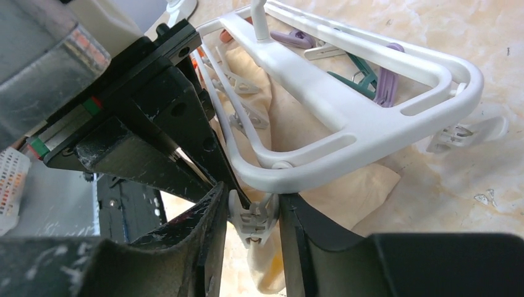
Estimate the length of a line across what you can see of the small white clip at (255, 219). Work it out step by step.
True span ≈ 2.4 cm
Edge pixels: (231, 219), (277, 219)
Span in the image = 277 - 231 = 46 px
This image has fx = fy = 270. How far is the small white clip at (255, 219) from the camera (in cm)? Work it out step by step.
Depth = focal length × true span / span in the image = 270 × 2.4 / 46 = 14.1 cm
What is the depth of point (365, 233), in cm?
20.8
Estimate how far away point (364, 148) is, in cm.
12.2
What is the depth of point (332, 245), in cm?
6.3
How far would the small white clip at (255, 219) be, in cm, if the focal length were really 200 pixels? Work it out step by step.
Depth = focal length × true span / span in the image = 200 × 2.4 / 46 = 10.4 cm
